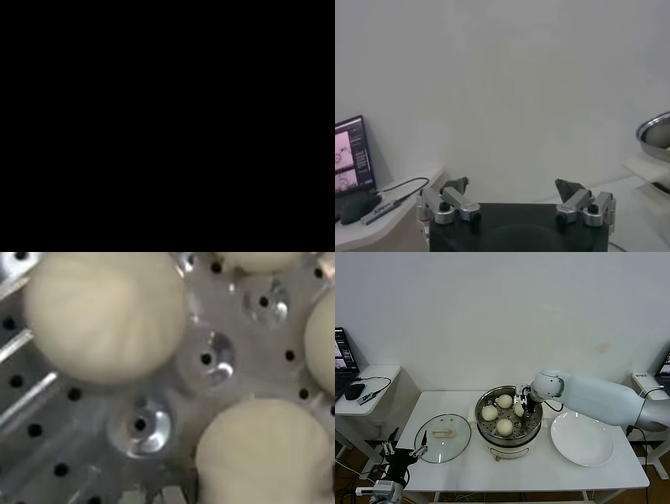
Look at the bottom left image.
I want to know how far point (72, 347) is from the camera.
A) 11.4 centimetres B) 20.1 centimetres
B
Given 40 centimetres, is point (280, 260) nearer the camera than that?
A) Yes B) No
A
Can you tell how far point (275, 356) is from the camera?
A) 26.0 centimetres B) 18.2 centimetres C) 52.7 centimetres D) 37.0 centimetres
A
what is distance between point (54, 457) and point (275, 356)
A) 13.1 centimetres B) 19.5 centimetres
A
